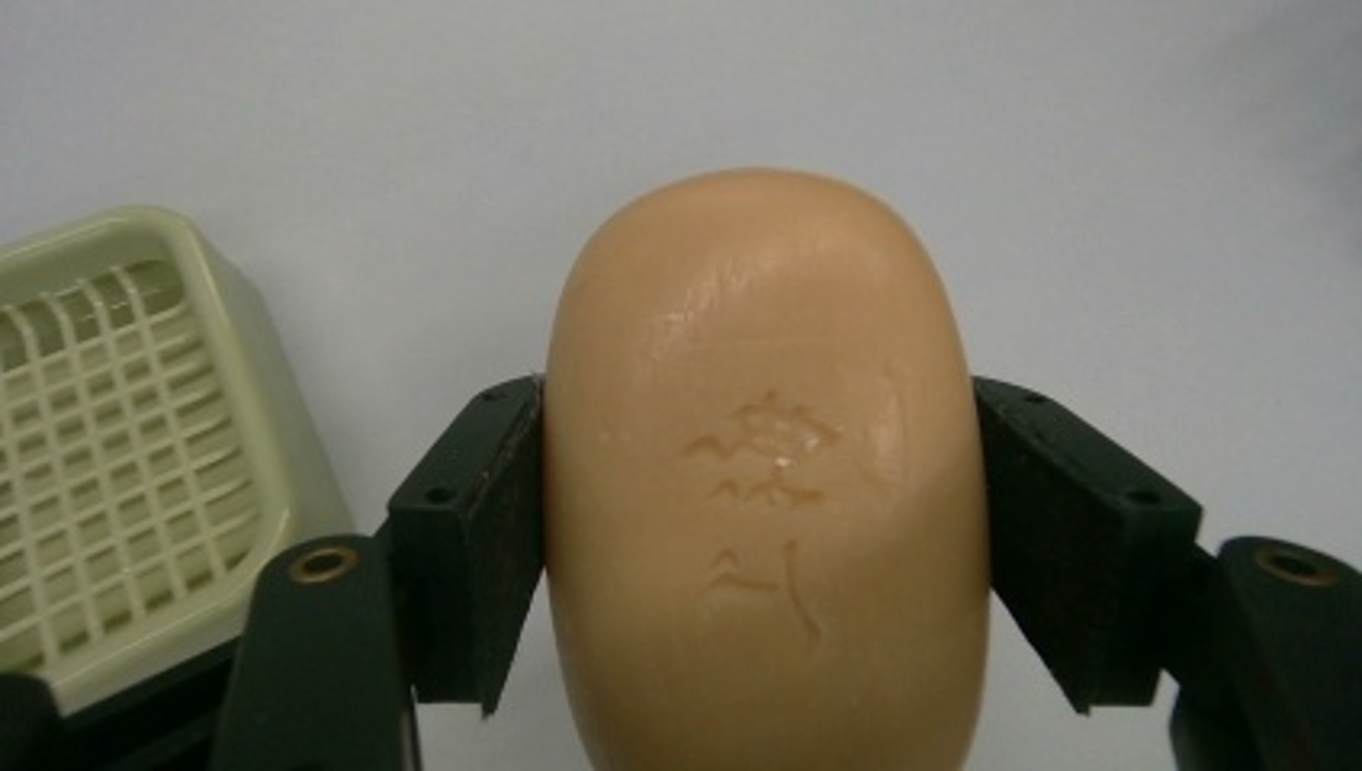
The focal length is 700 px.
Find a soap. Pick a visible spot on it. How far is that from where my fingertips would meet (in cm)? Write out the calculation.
Where the fingertips would meet: pixel (740, 432), depth ≈ 11.4 cm
Soap: pixel (769, 522), depth ≈ 7.5 cm
Ahead = object depth - fingertip depth = 7.5 - 11.4 = -3.9 cm
Right of the fingertips ≈ 0.0 cm
Down from the fingertips ≈ 0.7 cm
Distance = √(ahead² + right² + down²) = √((-3.9)² + 0.0² + 0.7²) = 4.0 cm
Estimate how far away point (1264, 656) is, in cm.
5.3
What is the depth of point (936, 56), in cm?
27.9
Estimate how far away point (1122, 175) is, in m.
0.253
